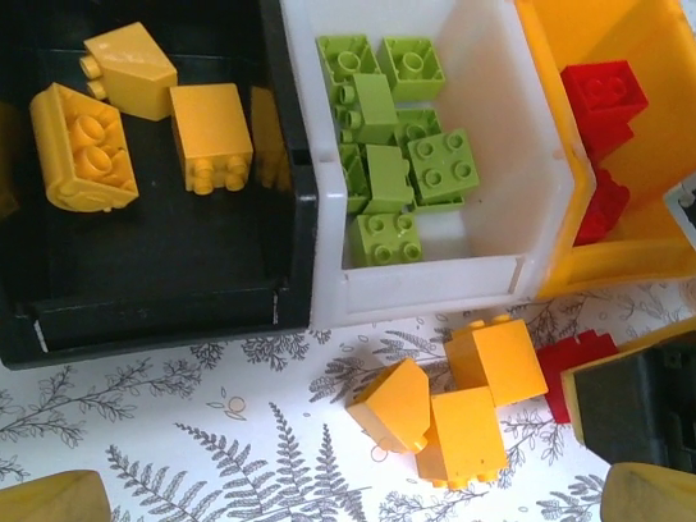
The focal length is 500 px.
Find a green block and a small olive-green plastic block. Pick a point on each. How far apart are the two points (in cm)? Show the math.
Green block: pixel (410, 63), depth ~ 29.7 cm
Small olive-green plastic block: pixel (444, 172), depth ~ 26.4 cm
Offset in the image plane ~ 7.6 cm
Depth offset = 29.7 - 26.4 = 3.3 cm
Distance = sqrt(offset in the image plane**2 + depth offset**2) = sqrt(7.6**2 + 3.3**2) = 8.3 cm
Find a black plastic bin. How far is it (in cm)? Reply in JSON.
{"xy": [179, 268], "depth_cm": 24.1}
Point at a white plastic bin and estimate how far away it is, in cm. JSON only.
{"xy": [526, 184], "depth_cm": 24.5}
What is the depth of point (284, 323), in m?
0.215
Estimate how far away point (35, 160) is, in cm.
21.7
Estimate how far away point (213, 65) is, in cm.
27.0
